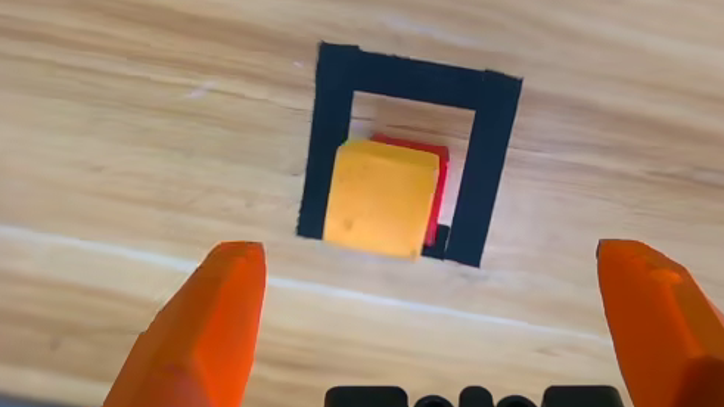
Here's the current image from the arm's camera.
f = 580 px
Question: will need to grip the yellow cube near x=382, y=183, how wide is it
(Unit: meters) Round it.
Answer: Approx. 0.04 meters

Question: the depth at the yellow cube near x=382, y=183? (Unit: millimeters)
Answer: Approx. 225 millimeters

